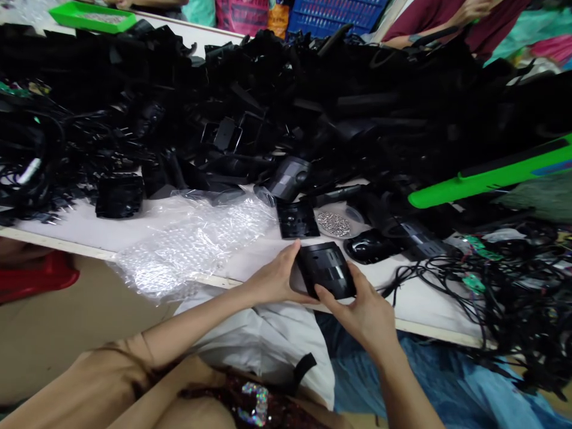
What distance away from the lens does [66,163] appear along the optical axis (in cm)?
29.3

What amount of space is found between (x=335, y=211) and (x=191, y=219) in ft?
1.020

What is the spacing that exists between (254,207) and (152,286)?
0.249m

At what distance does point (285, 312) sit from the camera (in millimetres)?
459

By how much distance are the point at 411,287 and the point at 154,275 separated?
0.498 metres

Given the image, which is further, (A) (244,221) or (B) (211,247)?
(A) (244,221)

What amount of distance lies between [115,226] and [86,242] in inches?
2.38

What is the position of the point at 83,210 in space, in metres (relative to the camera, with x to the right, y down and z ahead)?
(-0.400, -0.012, 0.315)

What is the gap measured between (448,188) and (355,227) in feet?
0.605

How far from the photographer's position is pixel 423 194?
30.5 cm

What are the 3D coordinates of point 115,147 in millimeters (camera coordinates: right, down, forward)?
(-341, -177, 329)

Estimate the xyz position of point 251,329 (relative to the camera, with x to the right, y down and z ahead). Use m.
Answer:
(-0.081, 0.352, 0.426)

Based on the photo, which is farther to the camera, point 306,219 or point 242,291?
point 306,219

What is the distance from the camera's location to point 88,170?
31.3 centimetres

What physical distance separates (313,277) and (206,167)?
34.0 centimetres

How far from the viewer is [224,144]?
1.199ft

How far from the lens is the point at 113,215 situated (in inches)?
11.83

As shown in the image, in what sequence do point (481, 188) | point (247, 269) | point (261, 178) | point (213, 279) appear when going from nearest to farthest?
1. point (481, 188)
2. point (213, 279)
3. point (247, 269)
4. point (261, 178)

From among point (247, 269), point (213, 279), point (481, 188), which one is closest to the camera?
point (481, 188)

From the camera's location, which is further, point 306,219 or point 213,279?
point 306,219

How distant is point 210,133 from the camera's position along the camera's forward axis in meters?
0.381

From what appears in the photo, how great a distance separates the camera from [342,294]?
0.297 metres

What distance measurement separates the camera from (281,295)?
0.966 ft
